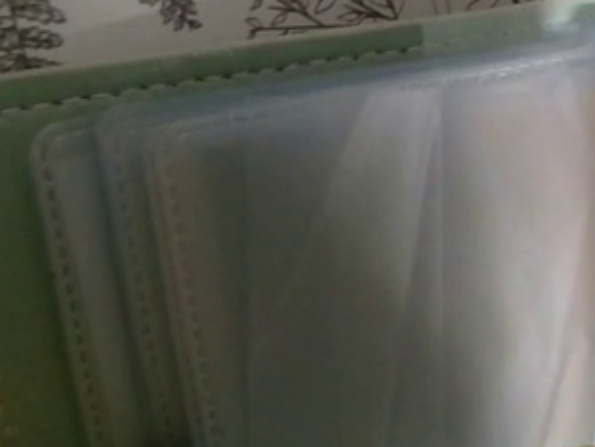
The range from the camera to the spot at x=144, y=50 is 8.7 cm.
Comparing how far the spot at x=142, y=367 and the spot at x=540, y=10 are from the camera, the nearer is the spot at x=142, y=367.
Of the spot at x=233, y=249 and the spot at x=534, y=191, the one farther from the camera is the spot at x=534, y=191.
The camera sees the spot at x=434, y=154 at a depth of 10.1 cm.
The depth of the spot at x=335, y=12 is 9.8 cm.
